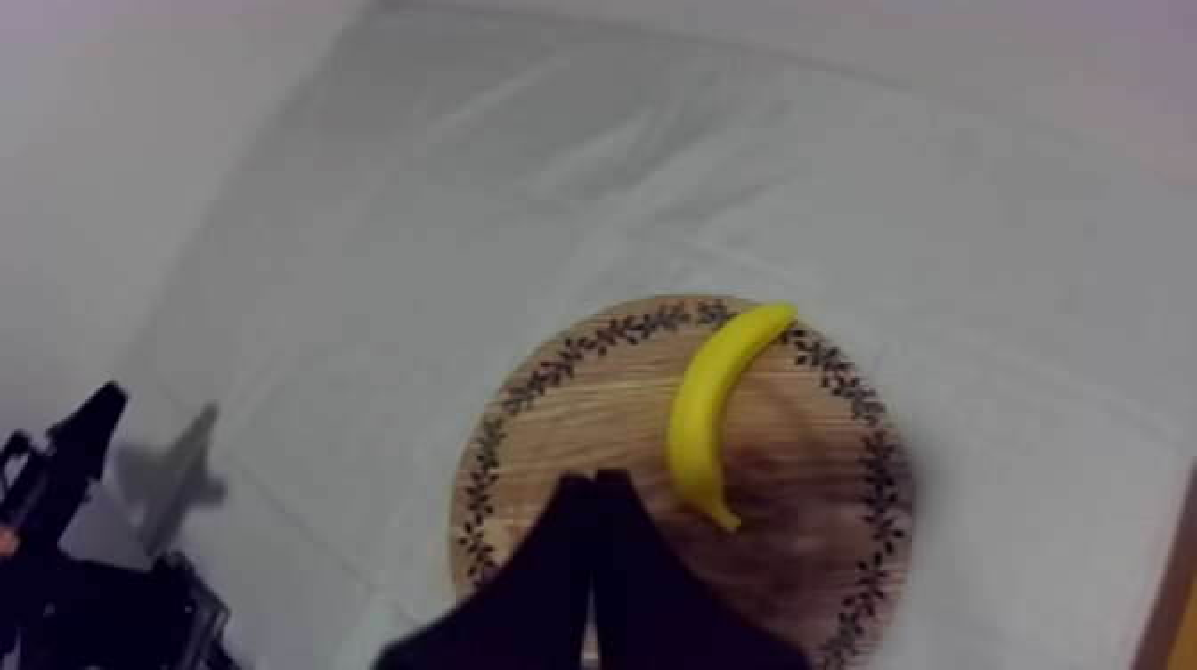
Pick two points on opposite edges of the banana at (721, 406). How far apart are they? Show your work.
Real size ~ 12.6 cm
Opposite edges: (695, 506), (746, 311)
Apparent size = sqrt((746 - 695)**2 + (506 - 311)**2) = 202 px
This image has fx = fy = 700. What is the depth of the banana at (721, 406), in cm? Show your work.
Distance from the camera = focal length * real size / apparent size = 700 * 12.6 / 202 = 43.7 cm
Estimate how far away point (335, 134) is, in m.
0.69
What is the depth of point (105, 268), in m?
0.67
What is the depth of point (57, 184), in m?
0.60
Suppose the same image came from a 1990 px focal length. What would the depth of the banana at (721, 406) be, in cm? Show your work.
Distance from the camera = focal length * real size / apparent size = 1990 * 12.6 / 202 = 124.1 cm
